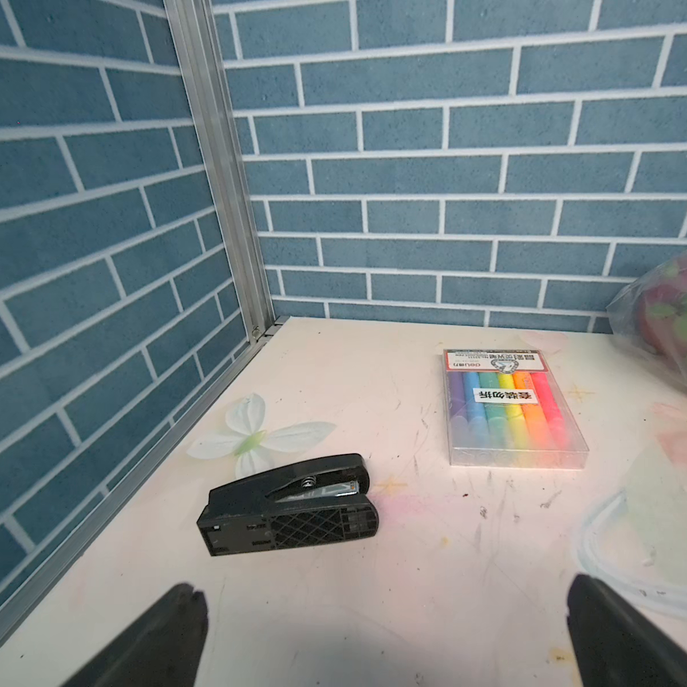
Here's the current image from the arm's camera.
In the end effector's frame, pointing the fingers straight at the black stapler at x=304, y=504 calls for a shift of 4.9 cm to the left and 8.4 cm down.
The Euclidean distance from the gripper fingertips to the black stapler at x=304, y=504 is 14.6 cm.
